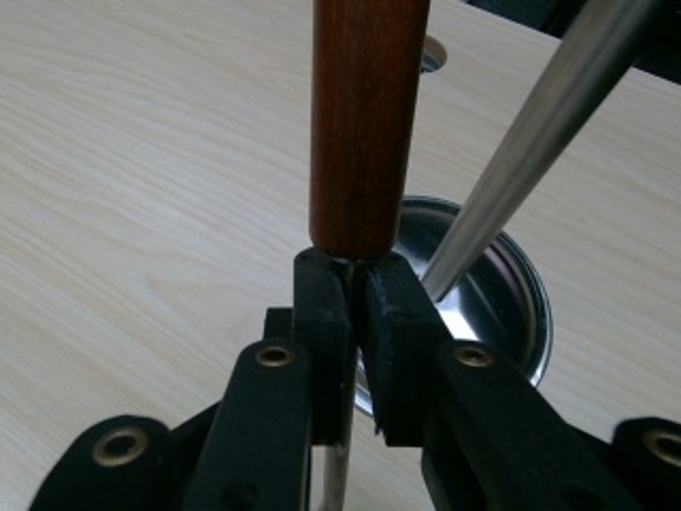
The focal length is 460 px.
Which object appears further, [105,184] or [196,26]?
[196,26]

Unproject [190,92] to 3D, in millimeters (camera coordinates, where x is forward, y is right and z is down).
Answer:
(339, -113, -122)

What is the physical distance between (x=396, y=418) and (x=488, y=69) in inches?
14.49

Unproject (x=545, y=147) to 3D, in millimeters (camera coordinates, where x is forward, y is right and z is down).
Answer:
(144, 61, -32)

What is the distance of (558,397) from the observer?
26.4cm

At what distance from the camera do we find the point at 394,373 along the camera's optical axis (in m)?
0.08

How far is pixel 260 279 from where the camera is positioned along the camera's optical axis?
10.83 inches

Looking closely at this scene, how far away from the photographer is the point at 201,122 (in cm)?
32.6

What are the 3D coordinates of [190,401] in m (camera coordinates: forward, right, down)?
(0.239, -0.079, 0.077)

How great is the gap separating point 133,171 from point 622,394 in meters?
0.33

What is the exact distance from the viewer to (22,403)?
0.23 metres

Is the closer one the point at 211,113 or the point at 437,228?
the point at 437,228

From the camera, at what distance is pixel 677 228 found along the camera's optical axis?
32.6 cm

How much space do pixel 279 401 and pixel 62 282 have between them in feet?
0.83

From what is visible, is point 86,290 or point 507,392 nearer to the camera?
point 507,392

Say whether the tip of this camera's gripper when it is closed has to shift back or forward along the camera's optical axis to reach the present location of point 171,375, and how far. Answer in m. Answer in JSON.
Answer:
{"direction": "forward", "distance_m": 0.131}

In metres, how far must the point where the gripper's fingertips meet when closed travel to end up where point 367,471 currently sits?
0.16

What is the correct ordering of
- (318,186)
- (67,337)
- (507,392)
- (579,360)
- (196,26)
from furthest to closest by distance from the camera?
(196,26)
(579,360)
(67,337)
(318,186)
(507,392)

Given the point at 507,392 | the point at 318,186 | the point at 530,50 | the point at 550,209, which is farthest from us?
the point at 530,50

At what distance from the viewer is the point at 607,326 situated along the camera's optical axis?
287mm

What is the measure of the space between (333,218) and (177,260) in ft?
0.69

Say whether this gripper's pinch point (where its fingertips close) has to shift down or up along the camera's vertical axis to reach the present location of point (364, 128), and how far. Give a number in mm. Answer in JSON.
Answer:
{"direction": "up", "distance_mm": 28}

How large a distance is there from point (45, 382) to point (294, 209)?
173mm

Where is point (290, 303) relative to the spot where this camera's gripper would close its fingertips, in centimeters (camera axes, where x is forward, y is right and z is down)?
(15.7, -3.0, 2.2)

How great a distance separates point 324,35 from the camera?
0.242ft

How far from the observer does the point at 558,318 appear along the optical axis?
286mm

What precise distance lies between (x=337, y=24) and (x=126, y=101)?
312mm
